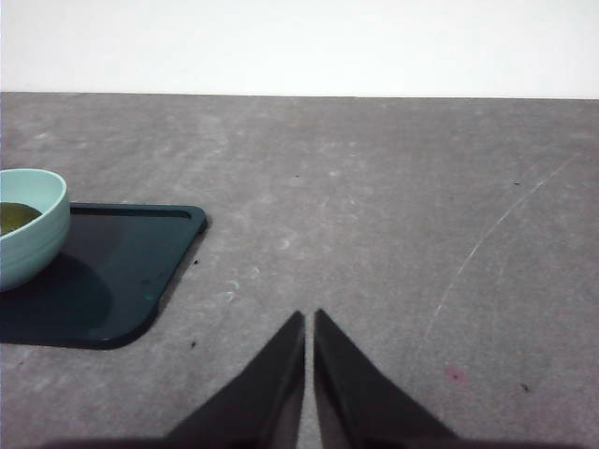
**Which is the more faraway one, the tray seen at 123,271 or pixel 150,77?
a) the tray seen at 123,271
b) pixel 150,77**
b

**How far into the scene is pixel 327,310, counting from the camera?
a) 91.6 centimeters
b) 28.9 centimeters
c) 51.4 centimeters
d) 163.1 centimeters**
b

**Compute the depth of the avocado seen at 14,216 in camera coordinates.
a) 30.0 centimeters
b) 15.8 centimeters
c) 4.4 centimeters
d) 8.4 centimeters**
a

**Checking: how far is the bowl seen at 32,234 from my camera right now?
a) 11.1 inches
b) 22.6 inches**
a

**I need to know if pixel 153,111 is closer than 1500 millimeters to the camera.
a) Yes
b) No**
a

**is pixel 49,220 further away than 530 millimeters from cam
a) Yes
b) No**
b

